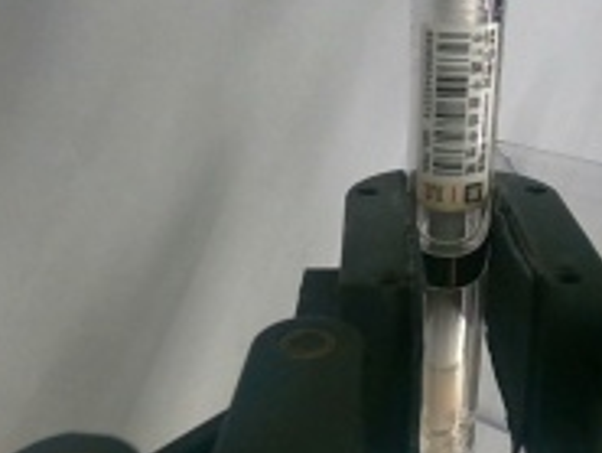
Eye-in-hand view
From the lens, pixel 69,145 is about 113 millimeters away.
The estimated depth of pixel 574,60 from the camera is 262 millimeters.
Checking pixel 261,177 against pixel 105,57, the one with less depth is pixel 105,57.
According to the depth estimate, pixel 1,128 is 105 millimeters from the camera.
